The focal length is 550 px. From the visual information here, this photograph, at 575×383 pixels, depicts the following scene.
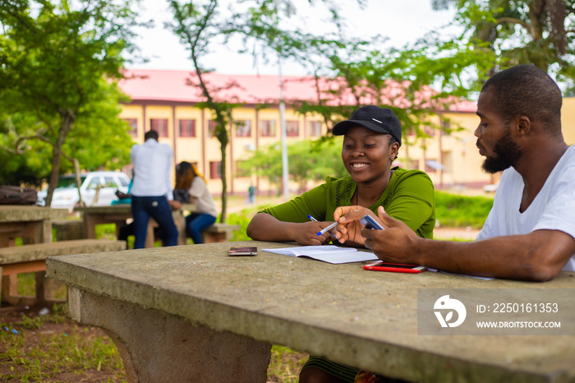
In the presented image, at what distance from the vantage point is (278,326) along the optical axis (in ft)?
3.75

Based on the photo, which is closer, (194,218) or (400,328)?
(400,328)

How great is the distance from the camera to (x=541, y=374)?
0.81 metres

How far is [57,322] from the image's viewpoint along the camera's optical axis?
4.35m

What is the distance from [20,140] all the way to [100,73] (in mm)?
7145

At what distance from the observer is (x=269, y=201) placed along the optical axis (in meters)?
26.0

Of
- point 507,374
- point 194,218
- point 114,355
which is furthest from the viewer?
point 194,218

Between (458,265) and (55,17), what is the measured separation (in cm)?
672

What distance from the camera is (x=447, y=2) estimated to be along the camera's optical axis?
17.8 m

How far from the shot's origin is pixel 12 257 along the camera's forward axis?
149 inches

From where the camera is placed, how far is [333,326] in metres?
1.07

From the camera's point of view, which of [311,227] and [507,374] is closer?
[507,374]

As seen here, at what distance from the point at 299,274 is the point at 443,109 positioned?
6.68 metres

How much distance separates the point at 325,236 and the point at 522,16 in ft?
54.5

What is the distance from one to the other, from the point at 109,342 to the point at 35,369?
0.77m

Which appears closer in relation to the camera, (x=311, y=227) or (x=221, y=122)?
(x=311, y=227)

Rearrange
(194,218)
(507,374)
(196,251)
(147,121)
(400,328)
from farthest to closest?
(147,121), (194,218), (196,251), (400,328), (507,374)

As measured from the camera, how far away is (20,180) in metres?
21.7

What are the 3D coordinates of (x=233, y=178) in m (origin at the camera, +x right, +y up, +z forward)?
(-3.00, 0.71, 30.81)

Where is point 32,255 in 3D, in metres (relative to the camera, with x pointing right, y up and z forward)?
(-1.81, -0.45, 3.93)

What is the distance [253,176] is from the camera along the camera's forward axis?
105ft

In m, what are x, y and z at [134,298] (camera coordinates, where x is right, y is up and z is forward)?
(-0.42, -0.30, 1.53)

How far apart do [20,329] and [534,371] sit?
13.2 ft
